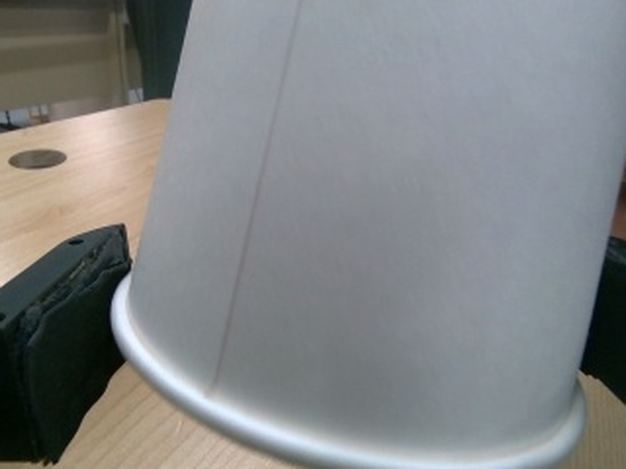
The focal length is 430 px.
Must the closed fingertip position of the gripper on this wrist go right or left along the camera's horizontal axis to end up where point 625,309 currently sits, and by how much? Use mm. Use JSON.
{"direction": "right", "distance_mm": 49}

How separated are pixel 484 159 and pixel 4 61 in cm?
167.4

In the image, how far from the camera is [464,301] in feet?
0.163

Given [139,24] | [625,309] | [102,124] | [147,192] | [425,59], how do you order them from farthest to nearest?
[139,24]
[102,124]
[147,192]
[625,309]
[425,59]

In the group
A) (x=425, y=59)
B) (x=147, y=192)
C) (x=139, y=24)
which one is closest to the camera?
(x=425, y=59)

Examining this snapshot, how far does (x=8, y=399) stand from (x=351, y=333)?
0.051 meters

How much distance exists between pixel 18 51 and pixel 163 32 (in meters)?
0.471

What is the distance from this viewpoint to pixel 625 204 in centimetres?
12.0

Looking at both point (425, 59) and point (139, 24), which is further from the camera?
point (139, 24)

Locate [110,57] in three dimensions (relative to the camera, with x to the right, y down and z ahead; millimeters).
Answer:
(-745, -651, 1520)

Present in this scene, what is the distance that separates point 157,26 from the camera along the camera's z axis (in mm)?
1300

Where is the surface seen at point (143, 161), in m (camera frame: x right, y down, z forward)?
(-0.171, -0.074, 0.420)

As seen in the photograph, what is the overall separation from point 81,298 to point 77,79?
1703 millimetres

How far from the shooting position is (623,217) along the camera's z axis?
119mm

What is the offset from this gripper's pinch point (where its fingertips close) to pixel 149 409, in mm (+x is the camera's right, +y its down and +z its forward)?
(-80, 73, 78)

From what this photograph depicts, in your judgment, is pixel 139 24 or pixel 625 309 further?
pixel 139 24

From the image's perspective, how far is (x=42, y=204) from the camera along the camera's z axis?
0.328 m

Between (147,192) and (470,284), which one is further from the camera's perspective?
(147,192)

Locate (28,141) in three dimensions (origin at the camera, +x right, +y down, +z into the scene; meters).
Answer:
(-0.297, -0.097, 0.428)

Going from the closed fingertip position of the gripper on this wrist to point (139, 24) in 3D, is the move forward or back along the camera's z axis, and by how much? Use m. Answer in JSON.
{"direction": "forward", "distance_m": 1.232}

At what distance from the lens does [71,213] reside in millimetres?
323

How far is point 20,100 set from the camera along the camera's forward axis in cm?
136.7

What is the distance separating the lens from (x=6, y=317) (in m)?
0.059

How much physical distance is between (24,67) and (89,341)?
1.646m

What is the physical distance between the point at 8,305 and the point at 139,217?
0.286 metres

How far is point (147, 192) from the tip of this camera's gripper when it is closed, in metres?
0.297

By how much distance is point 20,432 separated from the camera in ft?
0.201
